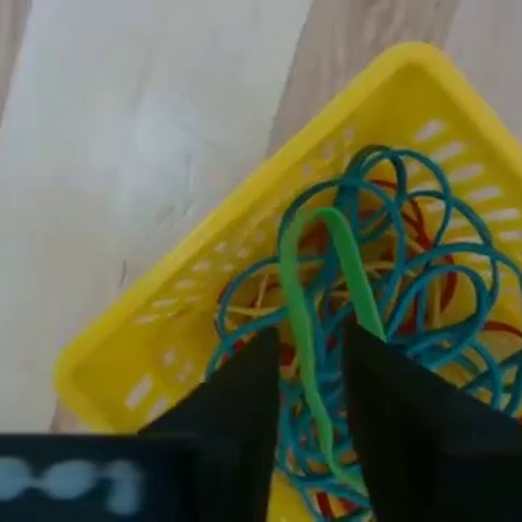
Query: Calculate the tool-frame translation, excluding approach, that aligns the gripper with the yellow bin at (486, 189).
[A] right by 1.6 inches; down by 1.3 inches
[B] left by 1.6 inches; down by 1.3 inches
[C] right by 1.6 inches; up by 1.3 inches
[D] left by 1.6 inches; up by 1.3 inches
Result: [C]
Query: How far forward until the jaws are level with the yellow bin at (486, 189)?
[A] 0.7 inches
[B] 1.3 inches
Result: [A]
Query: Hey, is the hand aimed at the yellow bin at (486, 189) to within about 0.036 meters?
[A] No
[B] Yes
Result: [A]
